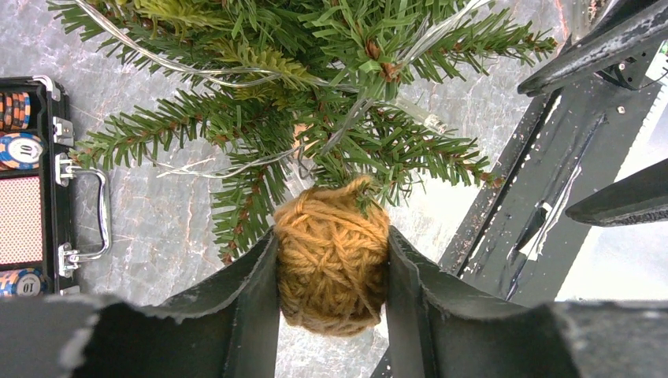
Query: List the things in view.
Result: Yarn ball, artificial evergreen branches, string lights, poker chip case, gripper fingers
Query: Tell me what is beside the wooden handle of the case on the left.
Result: The handle is shiny metal rather than wooden, and beside it is an artificial evergreen with string lights.
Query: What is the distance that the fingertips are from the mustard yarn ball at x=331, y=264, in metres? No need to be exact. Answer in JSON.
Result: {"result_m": 0.03}
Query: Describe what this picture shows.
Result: A dark gripper holds a mustard yarn ball against artificial evergreen branches strung with lights, with a small case of poker chips and cards on the grey marbled surface to the left and dark metal parts on the right.
